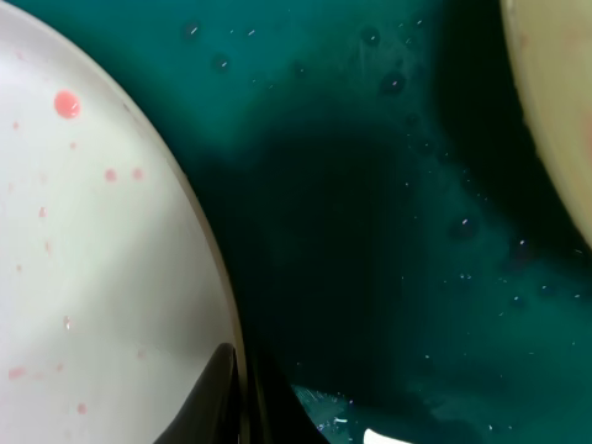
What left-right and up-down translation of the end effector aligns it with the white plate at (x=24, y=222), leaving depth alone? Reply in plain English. Adjust 6.0 centimeters to the left and 2.5 centimeters up.
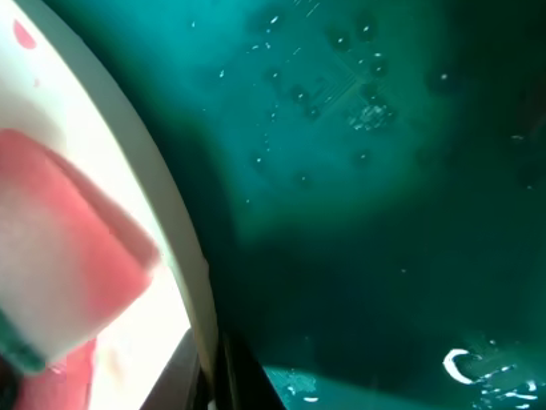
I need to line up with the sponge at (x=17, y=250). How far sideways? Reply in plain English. 4.0 centimeters to the left, roughly.
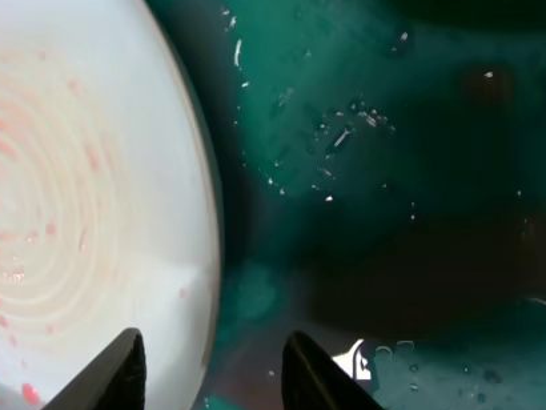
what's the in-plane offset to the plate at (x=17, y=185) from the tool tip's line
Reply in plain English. Move 6.3 centimeters to the left and 1.6 centimeters up.
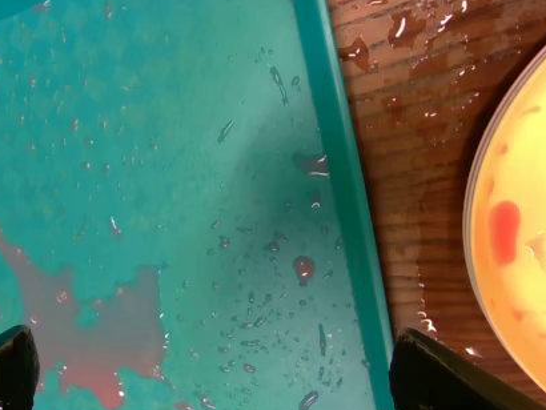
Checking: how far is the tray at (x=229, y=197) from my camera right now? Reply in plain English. It's roughly 21.0 centimeters from the lens.
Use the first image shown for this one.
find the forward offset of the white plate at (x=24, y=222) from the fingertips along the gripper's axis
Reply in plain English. Around 2.7 centimeters to go.
